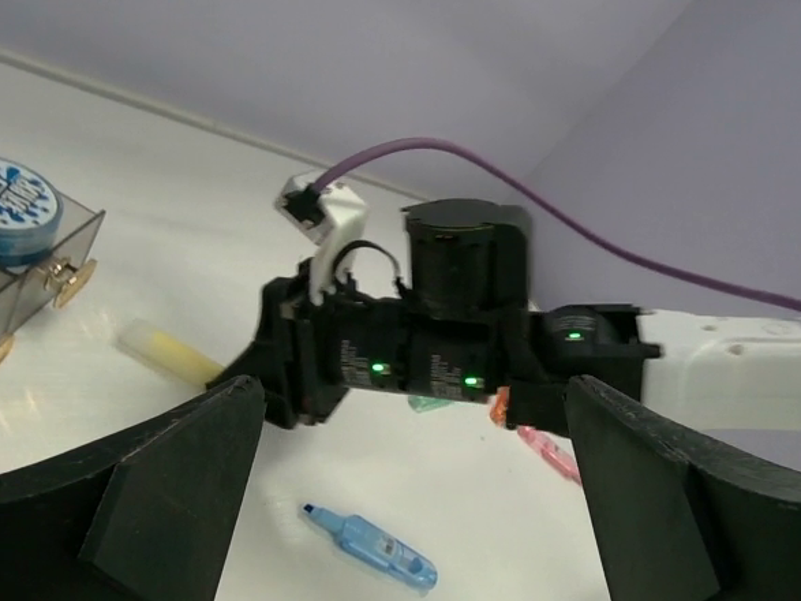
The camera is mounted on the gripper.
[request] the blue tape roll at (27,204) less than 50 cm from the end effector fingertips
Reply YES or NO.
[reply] YES
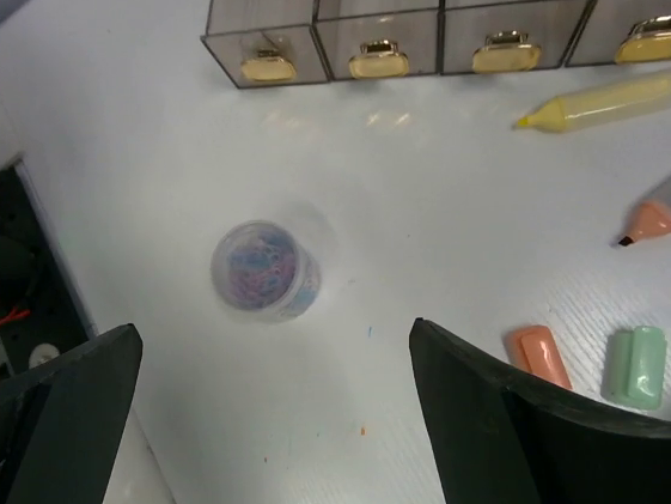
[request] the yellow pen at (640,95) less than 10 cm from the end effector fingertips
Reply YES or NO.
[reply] NO
